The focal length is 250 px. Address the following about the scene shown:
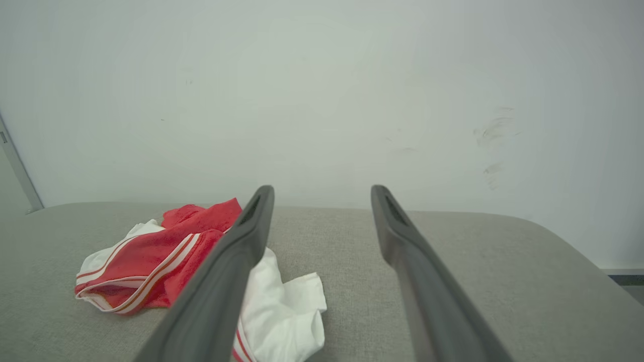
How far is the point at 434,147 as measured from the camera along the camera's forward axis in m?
0.60

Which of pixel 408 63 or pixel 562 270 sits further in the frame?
pixel 408 63

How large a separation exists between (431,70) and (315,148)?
324 mm

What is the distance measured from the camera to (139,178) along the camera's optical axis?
75.3 centimetres

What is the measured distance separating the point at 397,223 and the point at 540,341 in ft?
0.89

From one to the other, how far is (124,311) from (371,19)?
2.103ft

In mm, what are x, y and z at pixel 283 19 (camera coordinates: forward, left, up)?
(547, 85, 357)

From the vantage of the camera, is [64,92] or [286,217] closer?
[286,217]

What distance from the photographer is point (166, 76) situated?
626 mm

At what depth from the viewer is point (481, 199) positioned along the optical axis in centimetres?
63.3

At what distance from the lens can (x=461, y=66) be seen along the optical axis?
0.53 m

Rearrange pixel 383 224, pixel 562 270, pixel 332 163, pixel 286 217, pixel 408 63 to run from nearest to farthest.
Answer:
pixel 383 224, pixel 562 270, pixel 286 217, pixel 408 63, pixel 332 163

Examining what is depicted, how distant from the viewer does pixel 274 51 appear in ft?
1.87

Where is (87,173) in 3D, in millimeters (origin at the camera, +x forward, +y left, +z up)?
(778, 768, 15)

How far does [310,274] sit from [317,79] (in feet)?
1.49

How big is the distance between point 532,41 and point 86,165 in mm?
1263

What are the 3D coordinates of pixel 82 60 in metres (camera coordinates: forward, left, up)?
(0.640, 0.656, 0.326)

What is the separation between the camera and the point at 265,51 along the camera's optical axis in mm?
574

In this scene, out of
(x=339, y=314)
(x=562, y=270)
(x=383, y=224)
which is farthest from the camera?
(x=562, y=270)

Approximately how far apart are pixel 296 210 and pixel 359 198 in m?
0.25

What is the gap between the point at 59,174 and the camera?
31.36 inches

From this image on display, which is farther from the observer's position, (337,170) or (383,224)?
(337,170)

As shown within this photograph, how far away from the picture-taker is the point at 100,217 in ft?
1.58
